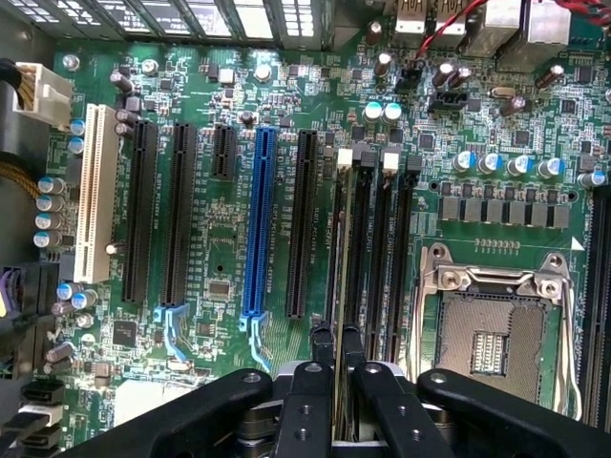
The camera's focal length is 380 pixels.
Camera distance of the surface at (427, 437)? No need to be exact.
0.07 m
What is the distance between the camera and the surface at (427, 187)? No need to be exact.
0.18 m
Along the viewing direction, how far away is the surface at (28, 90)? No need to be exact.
0.16 m
